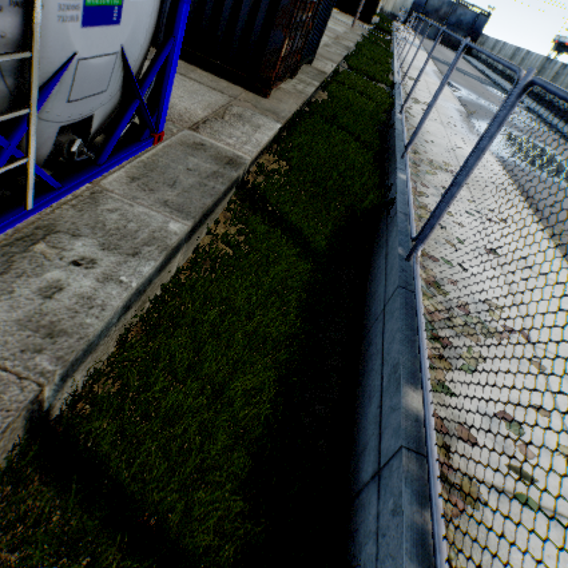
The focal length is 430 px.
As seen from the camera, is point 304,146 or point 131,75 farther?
point 304,146

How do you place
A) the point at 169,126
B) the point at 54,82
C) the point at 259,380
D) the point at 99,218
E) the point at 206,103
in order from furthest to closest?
the point at 206,103
the point at 169,126
the point at 259,380
the point at 99,218
the point at 54,82

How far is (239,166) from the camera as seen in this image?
514 centimetres

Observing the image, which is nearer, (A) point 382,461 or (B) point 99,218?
(A) point 382,461

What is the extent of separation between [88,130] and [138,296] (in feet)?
5.41

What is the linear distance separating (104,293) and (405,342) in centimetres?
242

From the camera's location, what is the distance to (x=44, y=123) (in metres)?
3.04

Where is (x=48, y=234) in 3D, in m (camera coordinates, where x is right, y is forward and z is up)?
(-1.72, 3.17, 0.37)

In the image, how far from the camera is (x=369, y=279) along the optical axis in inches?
227

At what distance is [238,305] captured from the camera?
168 inches

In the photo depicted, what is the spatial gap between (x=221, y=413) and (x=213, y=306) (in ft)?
3.81

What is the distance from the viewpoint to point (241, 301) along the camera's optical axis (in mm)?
4296

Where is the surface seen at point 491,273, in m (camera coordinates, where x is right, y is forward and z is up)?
(2.65, 5.39, 0.15)

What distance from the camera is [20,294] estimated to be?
2713 millimetres

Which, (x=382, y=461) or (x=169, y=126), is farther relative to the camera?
(x=169, y=126)

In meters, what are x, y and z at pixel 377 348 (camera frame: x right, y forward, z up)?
(0.92, 4.22, -0.61)

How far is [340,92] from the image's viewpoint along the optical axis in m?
10.3

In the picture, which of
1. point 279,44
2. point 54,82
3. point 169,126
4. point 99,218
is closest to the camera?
point 54,82

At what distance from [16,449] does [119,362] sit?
0.95 m

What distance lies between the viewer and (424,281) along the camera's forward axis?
14.6 feet

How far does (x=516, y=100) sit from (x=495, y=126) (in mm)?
265

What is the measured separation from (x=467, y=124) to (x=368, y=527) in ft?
44.6

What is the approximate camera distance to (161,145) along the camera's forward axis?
190 inches
